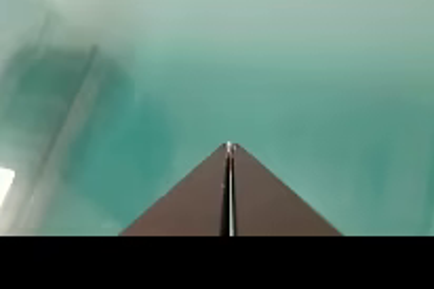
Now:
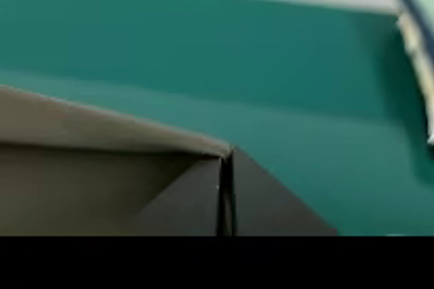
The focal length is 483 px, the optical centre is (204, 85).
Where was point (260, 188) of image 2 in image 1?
on the gripper
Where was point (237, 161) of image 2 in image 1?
on the gripper
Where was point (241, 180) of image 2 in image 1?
on the gripper
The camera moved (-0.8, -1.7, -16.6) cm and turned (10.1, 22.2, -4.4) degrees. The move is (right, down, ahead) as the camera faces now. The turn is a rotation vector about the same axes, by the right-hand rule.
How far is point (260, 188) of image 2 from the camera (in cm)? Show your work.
Same point in image 1: it moves with the camera, so can't triangulate
Depth ≈ 13.0 cm
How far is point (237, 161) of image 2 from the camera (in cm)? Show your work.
Same point in image 1: it moves with the camera, so can't triangulate
Depth ≈ 15.0 cm
